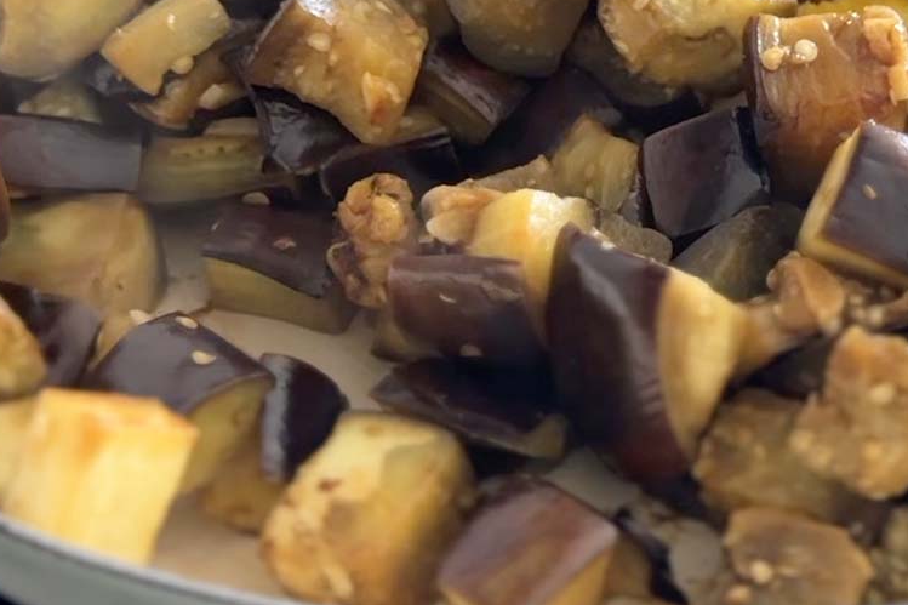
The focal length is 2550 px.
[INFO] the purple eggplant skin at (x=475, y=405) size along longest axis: 28 millimetres.
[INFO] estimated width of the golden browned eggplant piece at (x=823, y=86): 29 millimetres.
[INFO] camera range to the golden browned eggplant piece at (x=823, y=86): 397 millimetres.
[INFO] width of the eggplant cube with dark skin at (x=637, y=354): 28 millimetres.
